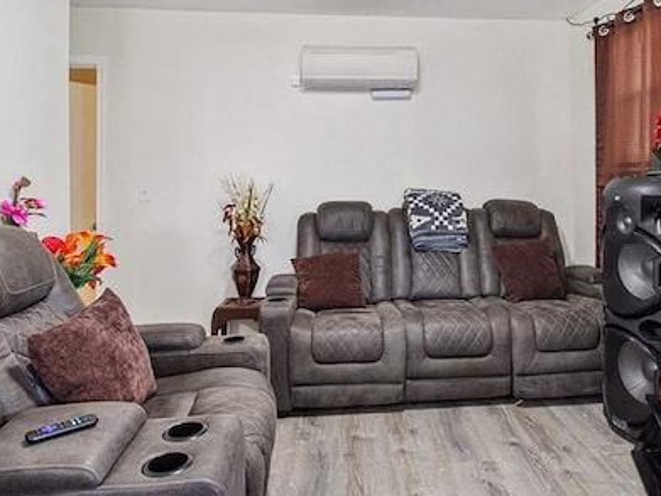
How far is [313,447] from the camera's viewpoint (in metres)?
2.83

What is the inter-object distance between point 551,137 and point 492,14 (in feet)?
3.46

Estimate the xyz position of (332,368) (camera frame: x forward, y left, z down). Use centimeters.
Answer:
(320, -2, 66)

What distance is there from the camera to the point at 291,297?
3470mm

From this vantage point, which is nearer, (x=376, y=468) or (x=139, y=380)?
(x=139, y=380)

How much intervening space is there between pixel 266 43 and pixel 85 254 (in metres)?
2.25

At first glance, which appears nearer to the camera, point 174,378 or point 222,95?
point 174,378

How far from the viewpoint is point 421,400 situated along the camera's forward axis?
3243mm

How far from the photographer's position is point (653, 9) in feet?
9.28

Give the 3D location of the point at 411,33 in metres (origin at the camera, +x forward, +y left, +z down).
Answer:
(4.12, -0.62, -1.63)

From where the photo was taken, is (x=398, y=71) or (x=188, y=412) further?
(x=398, y=71)

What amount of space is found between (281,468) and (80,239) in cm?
133

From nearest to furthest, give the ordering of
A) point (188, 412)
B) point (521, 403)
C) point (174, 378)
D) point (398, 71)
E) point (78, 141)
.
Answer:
1. point (188, 412)
2. point (174, 378)
3. point (521, 403)
4. point (398, 71)
5. point (78, 141)

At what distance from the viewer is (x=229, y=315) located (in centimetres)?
358

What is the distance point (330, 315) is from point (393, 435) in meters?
0.78

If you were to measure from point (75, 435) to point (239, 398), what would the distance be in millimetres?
729

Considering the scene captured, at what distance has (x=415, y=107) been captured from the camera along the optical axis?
13.7 ft

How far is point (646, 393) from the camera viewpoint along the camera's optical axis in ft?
8.12

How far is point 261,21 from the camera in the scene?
4.13m

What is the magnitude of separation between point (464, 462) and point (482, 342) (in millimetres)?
792

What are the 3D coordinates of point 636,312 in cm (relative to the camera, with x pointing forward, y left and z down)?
(243, -140, 30)

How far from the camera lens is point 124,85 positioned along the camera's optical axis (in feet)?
13.7

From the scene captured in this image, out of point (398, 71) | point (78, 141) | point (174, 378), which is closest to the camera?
point (174, 378)
